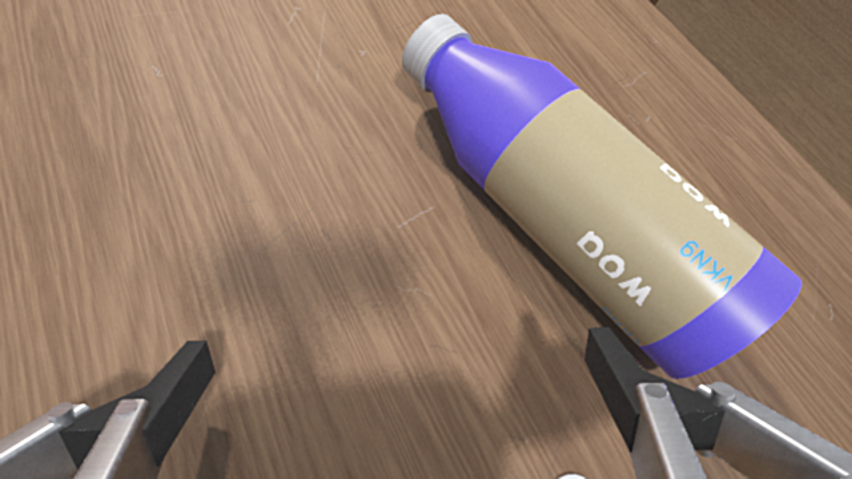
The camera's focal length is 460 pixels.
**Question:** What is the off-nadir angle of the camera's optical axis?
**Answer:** Approx. 32°

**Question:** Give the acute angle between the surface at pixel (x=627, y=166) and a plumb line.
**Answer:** Approx. 79°

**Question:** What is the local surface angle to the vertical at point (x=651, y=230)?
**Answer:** Approx. 55°

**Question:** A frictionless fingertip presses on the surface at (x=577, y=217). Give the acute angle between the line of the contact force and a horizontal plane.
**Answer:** Approx. 27°

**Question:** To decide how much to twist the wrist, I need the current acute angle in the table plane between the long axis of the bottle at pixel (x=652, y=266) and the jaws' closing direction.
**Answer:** Approx. 50°

